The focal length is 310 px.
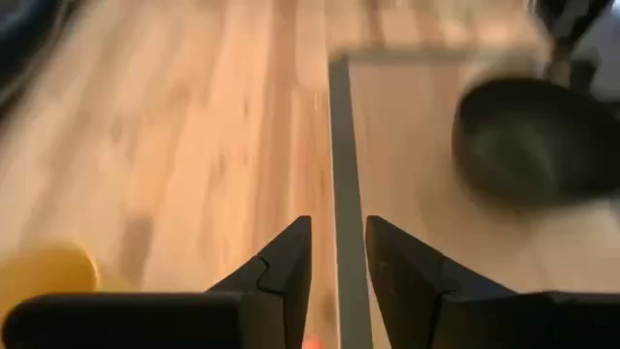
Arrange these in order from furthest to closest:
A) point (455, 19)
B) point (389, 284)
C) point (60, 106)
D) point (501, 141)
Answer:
point (455, 19) > point (60, 106) > point (501, 141) > point (389, 284)

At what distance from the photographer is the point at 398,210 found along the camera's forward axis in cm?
31.5

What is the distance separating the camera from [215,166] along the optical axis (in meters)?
0.35

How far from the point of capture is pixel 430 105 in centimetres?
38.8

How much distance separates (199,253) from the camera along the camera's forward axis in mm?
296

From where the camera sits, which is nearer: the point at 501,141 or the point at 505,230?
the point at 505,230

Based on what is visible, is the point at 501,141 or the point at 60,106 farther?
the point at 60,106

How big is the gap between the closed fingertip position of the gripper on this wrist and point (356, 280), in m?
0.19

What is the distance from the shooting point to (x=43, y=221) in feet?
1.04

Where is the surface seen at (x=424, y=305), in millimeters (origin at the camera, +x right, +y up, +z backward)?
(23, -26, -64)

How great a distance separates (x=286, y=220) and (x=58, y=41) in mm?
466

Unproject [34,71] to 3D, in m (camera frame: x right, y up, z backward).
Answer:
(-0.391, 0.150, -0.437)

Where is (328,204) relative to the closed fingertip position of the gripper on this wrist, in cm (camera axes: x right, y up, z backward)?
(0.7, -0.7, -21.1)

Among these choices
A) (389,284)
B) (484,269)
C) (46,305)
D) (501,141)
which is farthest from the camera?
(501,141)

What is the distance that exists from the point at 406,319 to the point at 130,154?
1.220ft

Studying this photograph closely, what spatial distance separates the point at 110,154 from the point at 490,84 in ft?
1.37

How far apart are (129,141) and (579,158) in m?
0.48

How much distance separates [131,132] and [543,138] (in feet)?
1.51

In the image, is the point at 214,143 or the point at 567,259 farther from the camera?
the point at 214,143

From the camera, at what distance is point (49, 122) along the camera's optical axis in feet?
1.26

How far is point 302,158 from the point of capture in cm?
35.0

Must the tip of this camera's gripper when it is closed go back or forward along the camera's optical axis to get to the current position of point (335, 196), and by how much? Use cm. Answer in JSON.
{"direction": "forward", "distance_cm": 21.6}

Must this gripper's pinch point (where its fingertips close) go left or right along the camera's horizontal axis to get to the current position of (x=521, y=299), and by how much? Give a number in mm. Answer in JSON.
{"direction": "right", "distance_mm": 16}

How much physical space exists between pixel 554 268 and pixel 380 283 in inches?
11.08

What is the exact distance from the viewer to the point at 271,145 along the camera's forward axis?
0.36 meters

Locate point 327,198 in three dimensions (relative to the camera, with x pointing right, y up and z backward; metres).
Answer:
(0.016, -0.021, -0.324)

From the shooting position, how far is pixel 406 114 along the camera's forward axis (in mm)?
381
